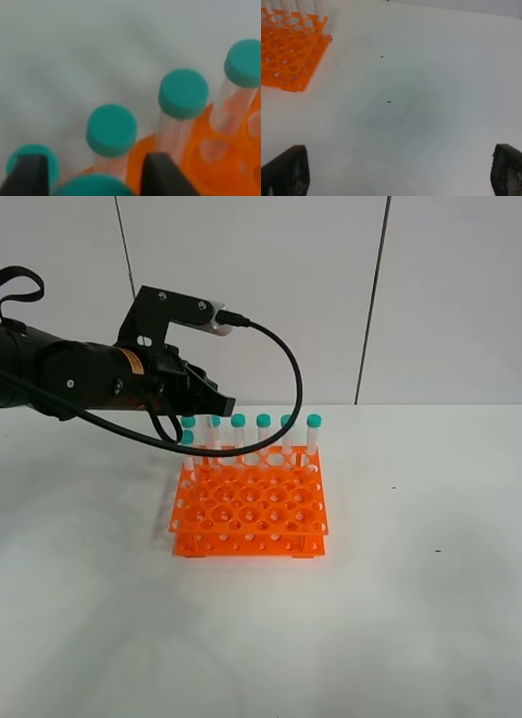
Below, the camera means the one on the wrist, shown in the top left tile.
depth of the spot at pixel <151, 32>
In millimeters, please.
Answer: 357 mm
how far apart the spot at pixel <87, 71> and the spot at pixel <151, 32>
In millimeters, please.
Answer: 64 mm
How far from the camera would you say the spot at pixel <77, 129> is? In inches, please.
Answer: 12.3 in
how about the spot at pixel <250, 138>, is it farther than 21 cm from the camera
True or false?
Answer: True
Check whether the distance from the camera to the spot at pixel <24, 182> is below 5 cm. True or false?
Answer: False
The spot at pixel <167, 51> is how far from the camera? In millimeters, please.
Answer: 349 mm
